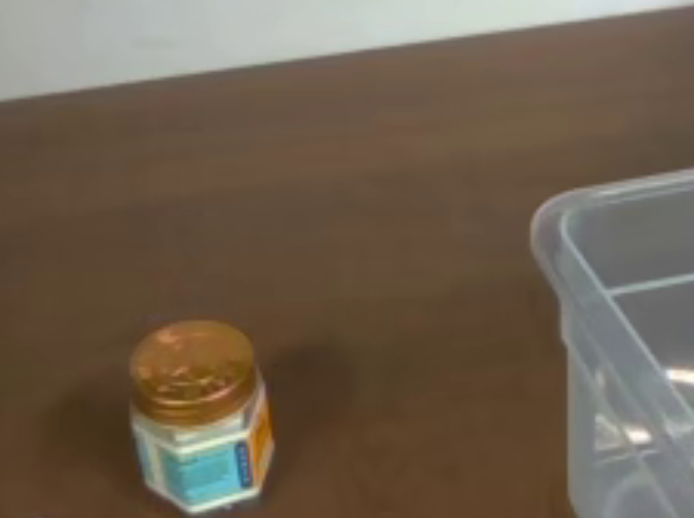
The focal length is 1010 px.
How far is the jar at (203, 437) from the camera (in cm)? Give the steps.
Actual span ≈ 5.9 cm
Opposite edges: (181, 322), (217, 506)
Span in pixels = √((217 − 181)² + (506 − 322)²) = 187 px
Distance = focal length × actual span ÷ span in pixels = 1010 × 5.9 ÷ 187 = 31.9 cm
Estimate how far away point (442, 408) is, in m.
0.350
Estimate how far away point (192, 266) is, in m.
0.451
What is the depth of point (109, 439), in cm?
36.1
